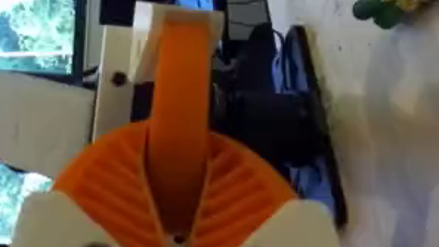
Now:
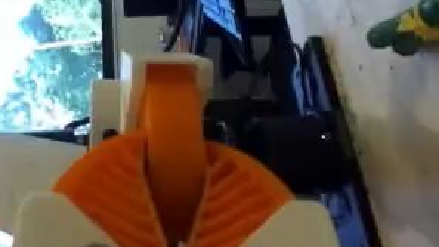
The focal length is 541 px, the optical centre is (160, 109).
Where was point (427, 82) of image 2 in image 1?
[402, 54]
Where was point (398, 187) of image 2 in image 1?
[367, 153]
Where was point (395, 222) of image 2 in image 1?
[361, 190]
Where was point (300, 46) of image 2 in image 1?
[283, 35]
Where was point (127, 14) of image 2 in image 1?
[103, 21]
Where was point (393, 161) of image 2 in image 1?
[364, 131]
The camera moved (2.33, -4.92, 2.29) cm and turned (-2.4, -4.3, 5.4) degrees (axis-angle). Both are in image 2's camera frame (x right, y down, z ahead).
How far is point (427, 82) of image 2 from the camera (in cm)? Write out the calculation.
In image 1: (402, 54)
Lens distortion: small
With the camera's turn undone = (402, 54) rotated by (2.4, 4.3, -5.4) degrees = (446, 3)
Disparity in y = 3 - 82 = -79 px
Pixels from centre = 3 - 109 = -106 px
Depth = (focal length × move down - pixels from centre × move ahead) / disparity = (541 × (-4.92) - (-106) × 2.29) / (-79) = (-2661.72 - (-242.74)) / (-79) = -2418.98 / (-79) = 30.6 cm
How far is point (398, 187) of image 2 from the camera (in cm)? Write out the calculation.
In image 1: (367, 153)
Lens distortion: small
With the camera's turn undone = (367, 153) rotated by (2.4, 4.3, -5.4) degrees = (417, 109)
Disparity in y = 109 - 187 = -78 px
Pixels from centre = 109 - 109 = 0 px
Depth = (focal length × move down - pixels from centre × move ahead) / disparity = (541 × (-4.92) - 0 × 2.29) / (-78) = (-2661.72 - 0) / (-78) = -2661.72 / (-78) = 34.1 cm
